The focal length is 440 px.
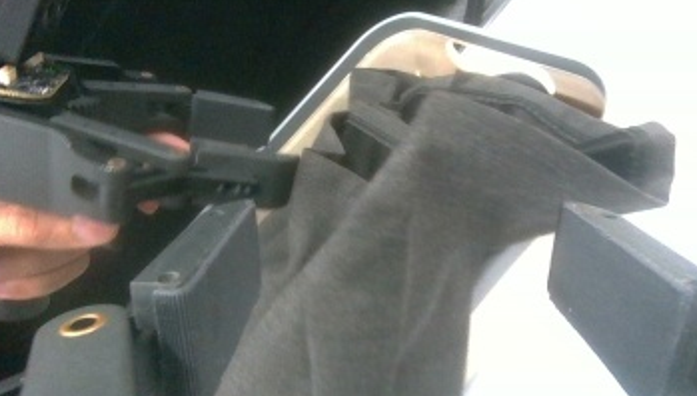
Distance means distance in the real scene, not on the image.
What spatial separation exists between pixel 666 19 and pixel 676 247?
0.556ft

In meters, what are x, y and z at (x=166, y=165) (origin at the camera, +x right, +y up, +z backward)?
(-0.063, 0.011, -0.153)

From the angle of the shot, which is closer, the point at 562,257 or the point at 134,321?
the point at 134,321

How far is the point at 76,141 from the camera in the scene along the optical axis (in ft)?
0.47

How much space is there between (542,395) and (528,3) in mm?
313

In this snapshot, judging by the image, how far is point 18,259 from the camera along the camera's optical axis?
0.20 m

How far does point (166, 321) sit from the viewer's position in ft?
0.21

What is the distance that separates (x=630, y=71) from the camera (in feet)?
0.93

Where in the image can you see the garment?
(422, 185)

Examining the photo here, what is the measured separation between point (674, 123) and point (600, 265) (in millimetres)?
230

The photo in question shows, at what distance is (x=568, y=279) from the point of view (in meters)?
0.09

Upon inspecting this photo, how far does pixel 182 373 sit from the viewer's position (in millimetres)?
67

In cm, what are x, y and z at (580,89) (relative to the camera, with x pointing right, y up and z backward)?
(11.1, 5.2, -20.3)

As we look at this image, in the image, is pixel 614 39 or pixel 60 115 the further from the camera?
pixel 614 39

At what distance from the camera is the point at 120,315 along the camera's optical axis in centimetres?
6.8

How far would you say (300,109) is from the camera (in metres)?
0.31
